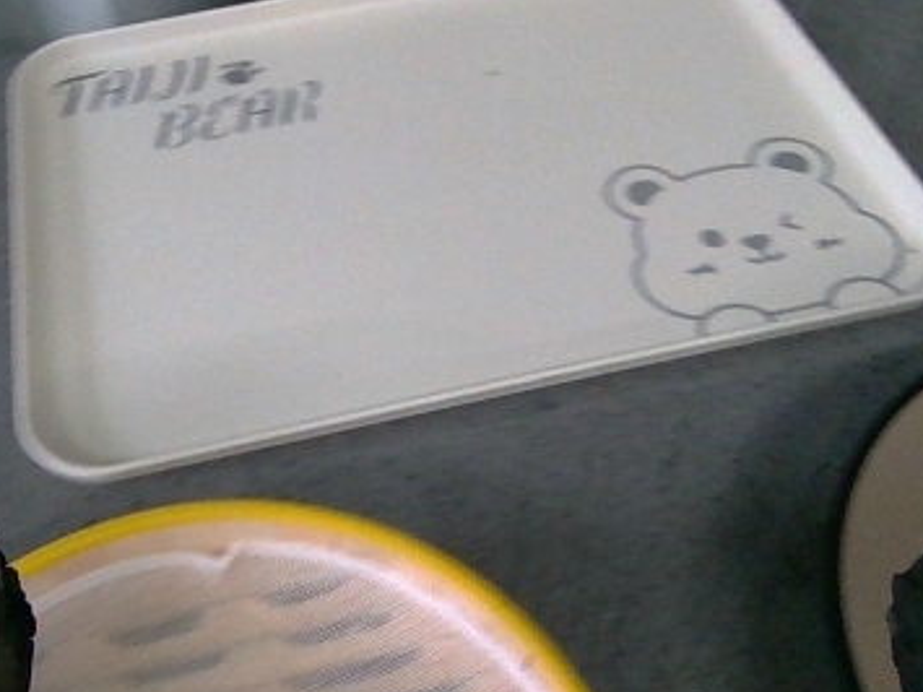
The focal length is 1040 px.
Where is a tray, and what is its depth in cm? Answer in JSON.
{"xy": [414, 178], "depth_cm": 48.7}
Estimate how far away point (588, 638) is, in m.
0.333
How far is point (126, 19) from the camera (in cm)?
56.4
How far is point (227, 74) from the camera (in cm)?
55.1
